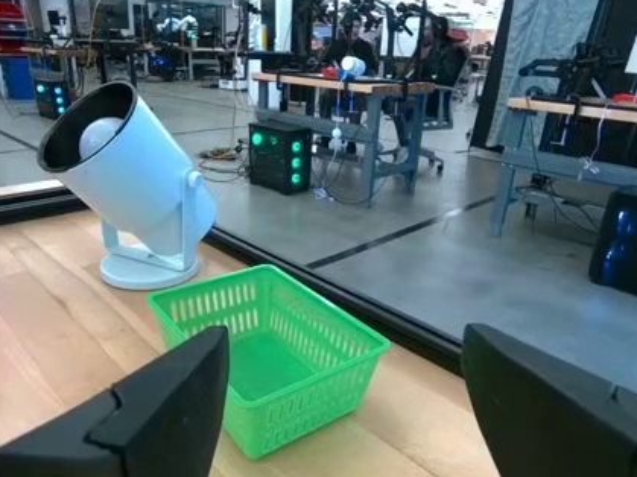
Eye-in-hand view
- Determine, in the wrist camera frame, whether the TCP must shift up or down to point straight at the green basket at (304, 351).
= down
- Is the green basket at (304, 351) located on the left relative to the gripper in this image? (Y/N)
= Y.
